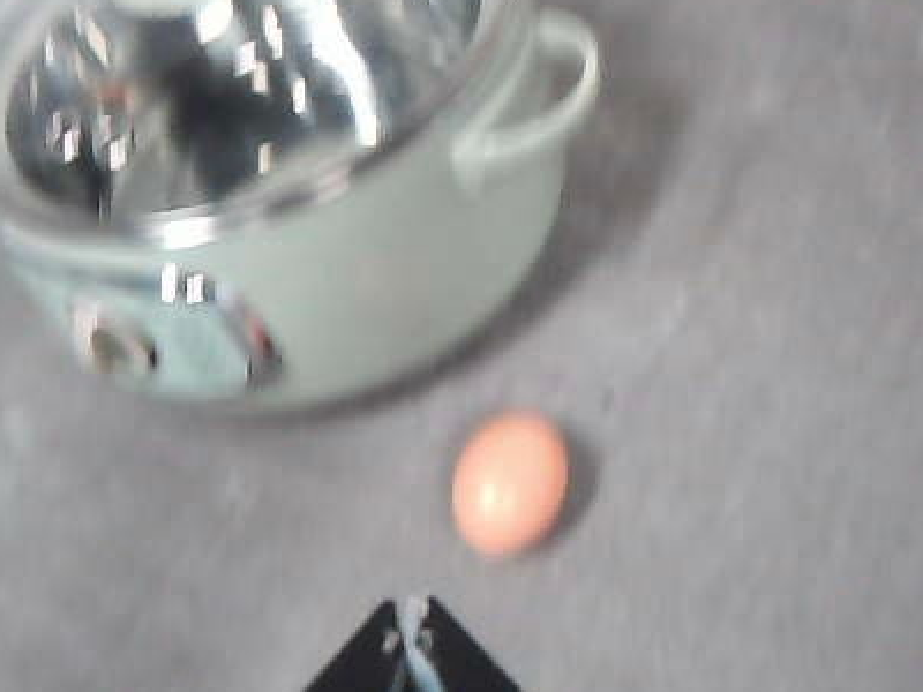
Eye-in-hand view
How far should the end effector advance along its axis to be level with the pot side handle at <488, 151>? Tell me briefly.
Something like 0.262 m.
how much do we translate the arm in the plane perpendicular to the gripper's axis to target the lid at <111, 47>
Tell me briefly.
Translate 0.139 m to the left and 0.061 m up.
in gripper frame, up/down to the pot side handle at <488, 151>? Tell me briefly.
It's 0.030 m up.
State whether the pot side handle at <488, 151> appears left or right of the gripper. Tell me briefly.
Right, I think.
Sideways distance, fingertips to the egg at <513, 469>? Tell me briefly.
Best guess: 0.040 m to the right.
